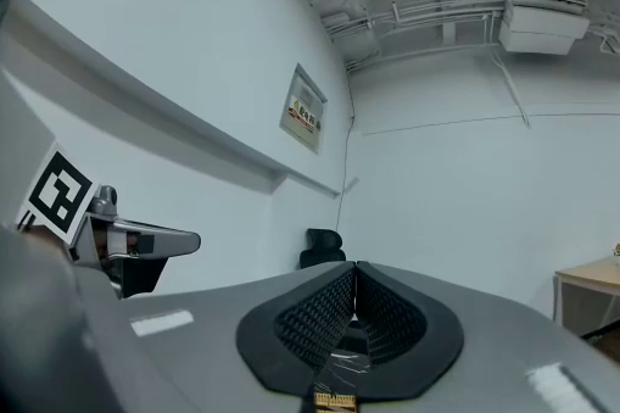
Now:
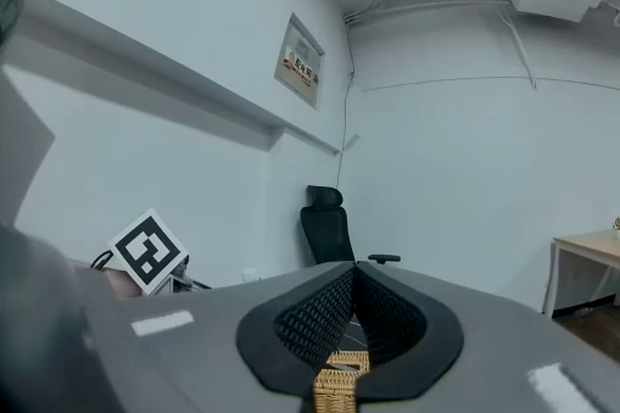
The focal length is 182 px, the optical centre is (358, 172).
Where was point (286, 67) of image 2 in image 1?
[291, 115]
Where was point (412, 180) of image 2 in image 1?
[411, 223]
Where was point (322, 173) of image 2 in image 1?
[322, 216]
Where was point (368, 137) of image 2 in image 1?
[368, 180]
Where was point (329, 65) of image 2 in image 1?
[331, 111]
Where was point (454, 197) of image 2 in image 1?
[454, 239]
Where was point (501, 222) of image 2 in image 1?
[502, 261]
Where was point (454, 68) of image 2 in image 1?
[450, 112]
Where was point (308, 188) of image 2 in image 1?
[308, 231]
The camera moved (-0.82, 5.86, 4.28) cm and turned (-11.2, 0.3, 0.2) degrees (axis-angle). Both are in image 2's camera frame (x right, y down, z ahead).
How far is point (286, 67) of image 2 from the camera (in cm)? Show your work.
Match in image 1: (291, 115)
Lens distortion: too large to triangulate
Estimated depth ≈ 98.8 cm
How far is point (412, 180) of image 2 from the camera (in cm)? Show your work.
Match in image 1: (411, 223)
Lens distortion: small
Without the rotation = (411, 223) rotated by (11.2, -0.3, -0.2) degrees = (408, 186)
Parallax in y = 186 - 180 = 6 px, too small to triangulate
Estimated depth ≈ 141.7 cm
